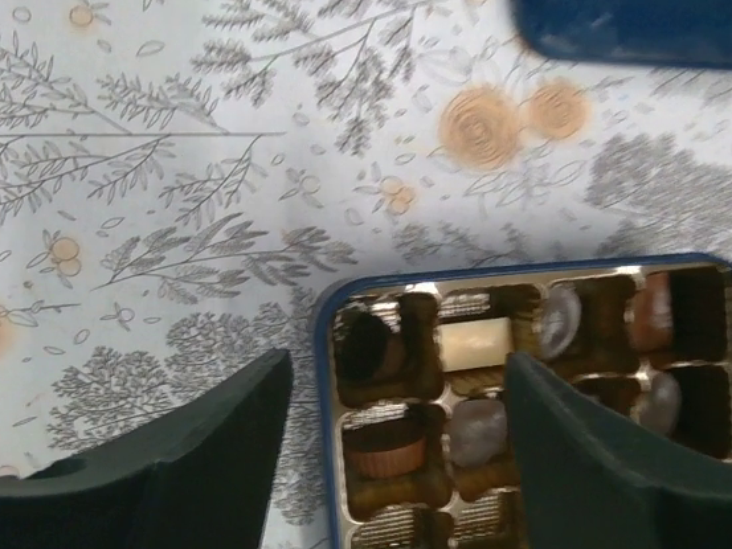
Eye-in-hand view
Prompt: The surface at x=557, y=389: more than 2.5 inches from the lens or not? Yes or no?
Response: yes

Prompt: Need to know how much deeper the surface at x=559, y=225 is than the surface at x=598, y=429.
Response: approx. 7.3 inches

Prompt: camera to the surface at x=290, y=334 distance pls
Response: approx. 10.2 inches

